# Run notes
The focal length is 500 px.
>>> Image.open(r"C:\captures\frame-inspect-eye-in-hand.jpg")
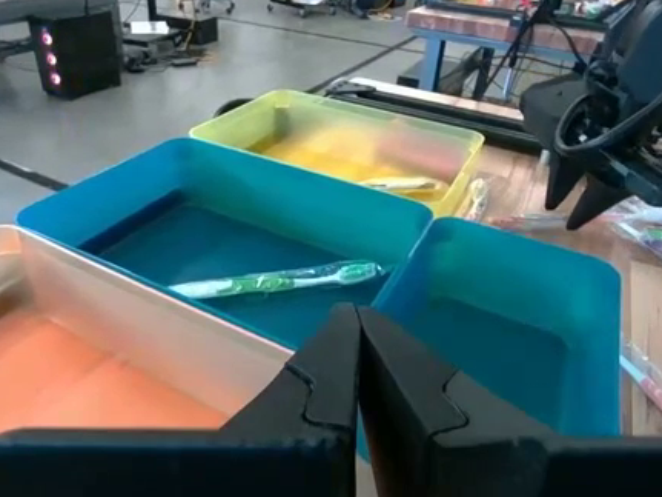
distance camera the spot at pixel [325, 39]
It's roughly 483.9 cm from the lens.
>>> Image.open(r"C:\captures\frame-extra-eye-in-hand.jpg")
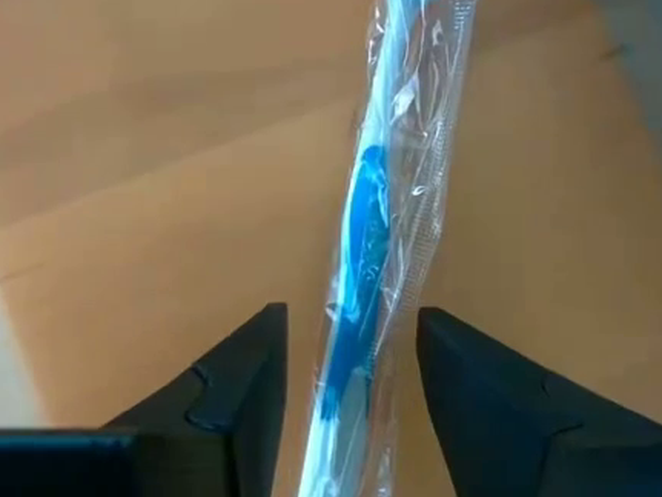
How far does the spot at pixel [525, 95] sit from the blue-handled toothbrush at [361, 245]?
Roughly 5.8 cm in a straight line.
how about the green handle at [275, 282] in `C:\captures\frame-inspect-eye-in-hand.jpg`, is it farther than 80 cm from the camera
No
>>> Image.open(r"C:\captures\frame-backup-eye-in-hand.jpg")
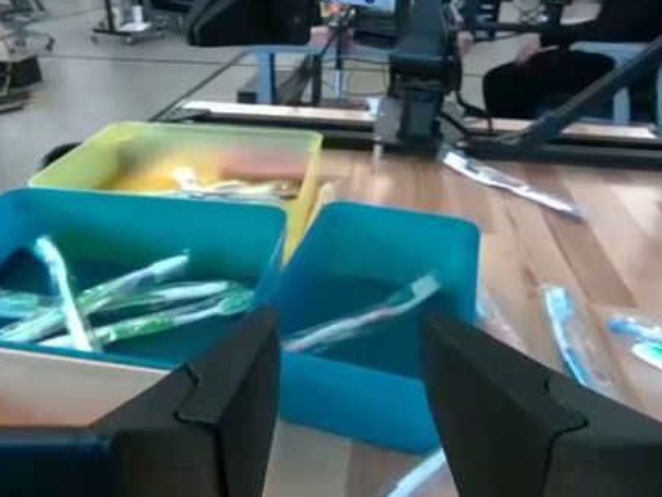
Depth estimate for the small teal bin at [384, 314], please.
37.0 cm or so.
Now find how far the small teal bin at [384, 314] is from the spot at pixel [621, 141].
Close to 52.6 cm.
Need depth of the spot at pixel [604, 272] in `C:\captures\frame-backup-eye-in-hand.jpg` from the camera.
About 45.7 cm.
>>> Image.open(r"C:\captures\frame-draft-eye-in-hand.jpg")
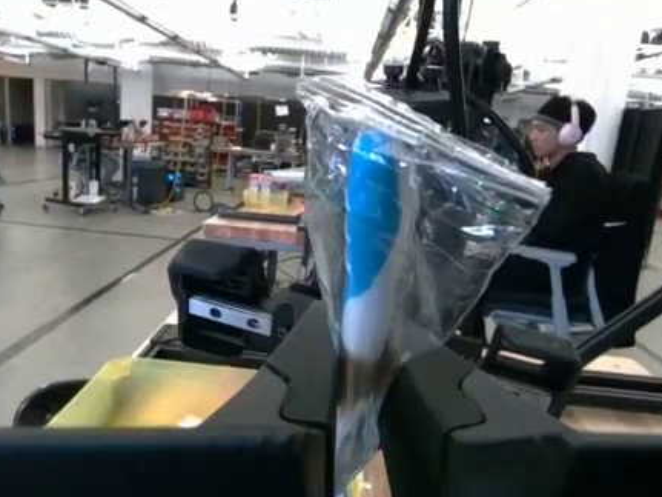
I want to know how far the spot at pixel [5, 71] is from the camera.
Depth: 501.8 cm.
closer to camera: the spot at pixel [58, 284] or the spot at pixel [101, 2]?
Should be the spot at pixel [58, 284].
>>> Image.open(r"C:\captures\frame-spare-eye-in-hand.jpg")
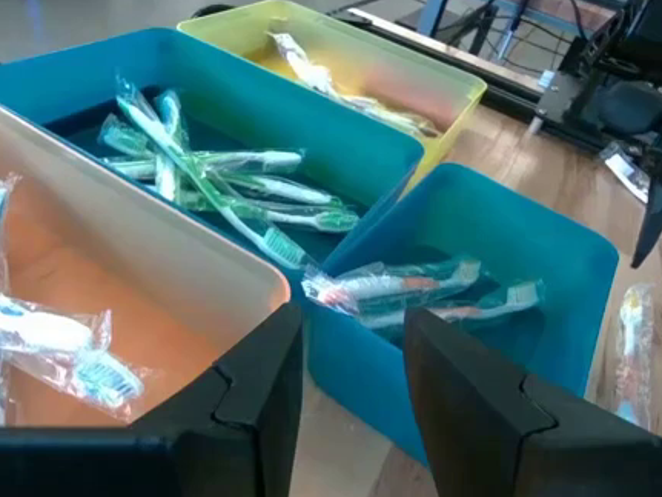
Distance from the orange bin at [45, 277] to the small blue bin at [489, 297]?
The distance is about 27.5 cm.
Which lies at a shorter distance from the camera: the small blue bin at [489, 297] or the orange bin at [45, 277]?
Closer: the orange bin
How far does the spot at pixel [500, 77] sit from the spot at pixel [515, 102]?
Around 7.1 cm, point to point.
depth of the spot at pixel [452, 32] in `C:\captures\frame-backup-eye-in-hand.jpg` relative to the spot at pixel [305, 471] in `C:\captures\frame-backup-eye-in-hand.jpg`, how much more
Roughly 33.0 cm.
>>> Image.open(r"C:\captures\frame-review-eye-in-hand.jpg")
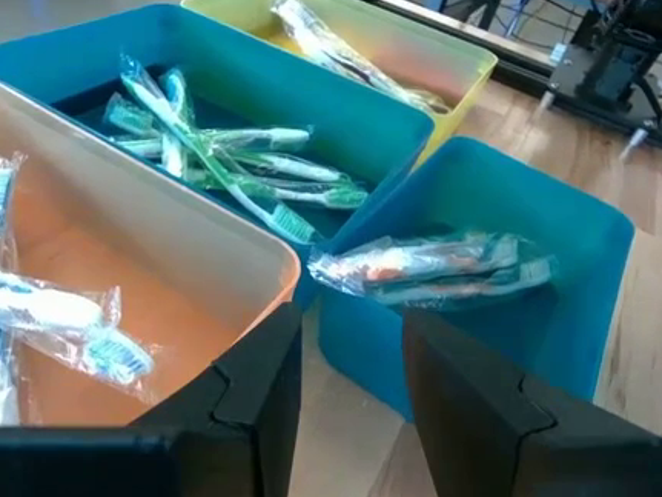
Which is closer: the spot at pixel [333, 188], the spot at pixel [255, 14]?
Closer: the spot at pixel [333, 188]
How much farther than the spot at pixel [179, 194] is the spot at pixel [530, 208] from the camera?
Around 10.0 cm deeper.
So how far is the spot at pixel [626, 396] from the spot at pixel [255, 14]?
The distance is about 47.5 cm.
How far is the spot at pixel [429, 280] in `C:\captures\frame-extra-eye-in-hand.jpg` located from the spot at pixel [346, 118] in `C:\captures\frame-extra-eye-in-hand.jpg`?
The distance is about 4.5 cm.
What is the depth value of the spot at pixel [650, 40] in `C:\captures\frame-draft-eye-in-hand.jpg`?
Looks like 486.5 cm.
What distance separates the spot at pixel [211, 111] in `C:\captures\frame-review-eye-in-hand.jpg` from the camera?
Roughly 42.1 cm.
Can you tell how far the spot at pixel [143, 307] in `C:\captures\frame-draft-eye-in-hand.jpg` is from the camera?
Its depth is about 311.5 cm.
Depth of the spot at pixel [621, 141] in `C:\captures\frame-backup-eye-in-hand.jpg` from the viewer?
Around 70.0 cm.
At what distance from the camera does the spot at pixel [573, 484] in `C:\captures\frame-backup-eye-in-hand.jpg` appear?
The camera is 5.6 cm from the spot at pixel [573, 484] in `C:\captures\frame-backup-eye-in-hand.jpg`.
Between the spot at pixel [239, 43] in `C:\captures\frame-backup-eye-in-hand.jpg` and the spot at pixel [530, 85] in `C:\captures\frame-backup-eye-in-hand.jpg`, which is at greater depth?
The spot at pixel [530, 85] in `C:\captures\frame-backup-eye-in-hand.jpg` sits farther back.
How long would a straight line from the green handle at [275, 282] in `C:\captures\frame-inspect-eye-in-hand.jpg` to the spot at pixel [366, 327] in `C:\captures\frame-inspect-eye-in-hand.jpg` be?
Roughly 29.9 cm in a straight line.
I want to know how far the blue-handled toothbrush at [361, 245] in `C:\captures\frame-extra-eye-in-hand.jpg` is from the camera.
11.7 cm.
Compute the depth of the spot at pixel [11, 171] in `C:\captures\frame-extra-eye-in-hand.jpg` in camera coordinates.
Roughly 11.2 cm.
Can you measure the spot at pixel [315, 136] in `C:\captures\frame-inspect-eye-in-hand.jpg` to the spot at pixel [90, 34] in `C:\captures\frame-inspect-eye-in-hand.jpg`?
roughly 319.4 cm
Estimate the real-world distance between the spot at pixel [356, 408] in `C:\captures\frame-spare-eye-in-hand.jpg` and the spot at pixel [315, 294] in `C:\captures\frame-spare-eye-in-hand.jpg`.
Roughly 7.2 cm in a straight line.
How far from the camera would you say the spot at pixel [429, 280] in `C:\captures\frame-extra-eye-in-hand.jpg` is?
The depth is 12.2 cm.
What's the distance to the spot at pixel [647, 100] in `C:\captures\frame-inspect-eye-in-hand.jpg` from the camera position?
Estimated at 33.4 cm.
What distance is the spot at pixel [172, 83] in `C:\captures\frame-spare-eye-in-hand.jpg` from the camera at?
About 43.4 cm from the camera.
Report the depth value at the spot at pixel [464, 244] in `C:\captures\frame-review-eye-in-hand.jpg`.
27.3 cm.
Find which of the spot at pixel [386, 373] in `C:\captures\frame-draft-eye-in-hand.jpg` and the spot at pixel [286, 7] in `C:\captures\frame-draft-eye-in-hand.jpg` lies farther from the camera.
The spot at pixel [286, 7] in `C:\captures\frame-draft-eye-in-hand.jpg`, it's more distant.
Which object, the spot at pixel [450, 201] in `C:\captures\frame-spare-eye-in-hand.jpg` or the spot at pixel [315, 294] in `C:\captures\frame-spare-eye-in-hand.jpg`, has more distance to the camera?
The farther one is the spot at pixel [450, 201] in `C:\captures\frame-spare-eye-in-hand.jpg`.
